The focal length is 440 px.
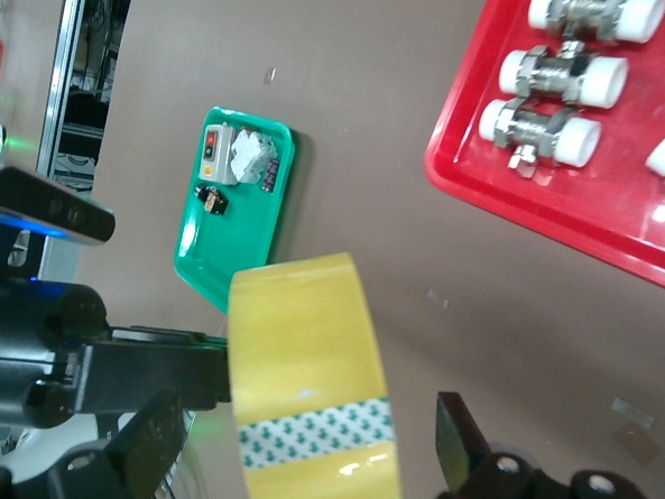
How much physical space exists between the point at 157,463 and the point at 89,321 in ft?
0.45

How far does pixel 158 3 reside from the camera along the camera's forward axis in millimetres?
1039

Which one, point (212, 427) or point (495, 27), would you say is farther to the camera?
point (212, 427)

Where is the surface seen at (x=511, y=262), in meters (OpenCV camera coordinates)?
(0.188, 0.014, 0.449)

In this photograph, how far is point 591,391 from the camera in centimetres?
39.5

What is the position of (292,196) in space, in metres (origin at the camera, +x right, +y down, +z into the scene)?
(-0.063, -0.084, 0.687)

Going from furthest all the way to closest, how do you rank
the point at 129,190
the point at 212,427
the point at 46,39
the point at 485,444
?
the point at 46,39 → the point at 129,190 → the point at 212,427 → the point at 485,444

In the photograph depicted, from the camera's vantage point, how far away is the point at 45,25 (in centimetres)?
175.5

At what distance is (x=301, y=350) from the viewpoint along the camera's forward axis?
15.4 cm

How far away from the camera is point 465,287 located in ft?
1.59

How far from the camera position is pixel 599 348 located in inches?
15.42

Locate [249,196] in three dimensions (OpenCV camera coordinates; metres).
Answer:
(-0.143, -0.091, 0.752)

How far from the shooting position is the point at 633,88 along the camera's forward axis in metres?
0.38

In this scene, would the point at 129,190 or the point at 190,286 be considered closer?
the point at 190,286

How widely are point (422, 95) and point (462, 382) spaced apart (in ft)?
1.13

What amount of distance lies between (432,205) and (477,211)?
5.8cm

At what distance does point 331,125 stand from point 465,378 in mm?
391

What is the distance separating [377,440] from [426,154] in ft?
1.30

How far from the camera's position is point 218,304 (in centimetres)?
77.2

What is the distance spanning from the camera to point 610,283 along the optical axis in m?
0.39

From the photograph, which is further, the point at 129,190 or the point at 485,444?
the point at 129,190

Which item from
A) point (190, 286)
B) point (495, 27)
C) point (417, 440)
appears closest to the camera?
point (495, 27)

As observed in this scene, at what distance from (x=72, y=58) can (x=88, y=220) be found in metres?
1.81
